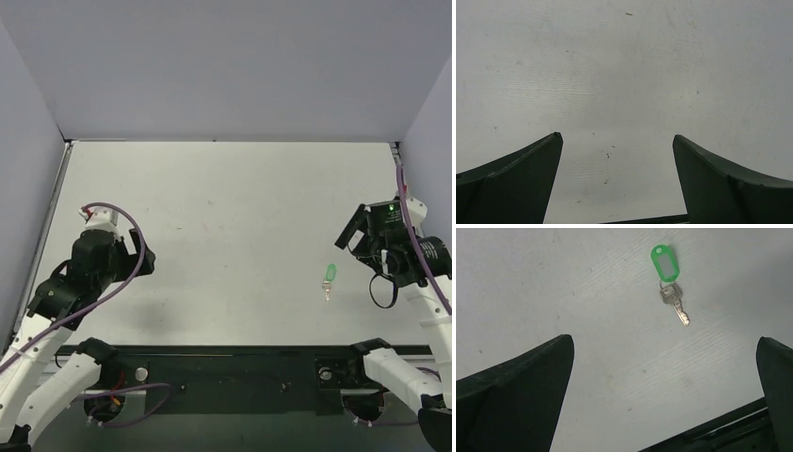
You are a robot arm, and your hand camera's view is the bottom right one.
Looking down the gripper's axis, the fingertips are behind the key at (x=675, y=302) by 0.150 metres.
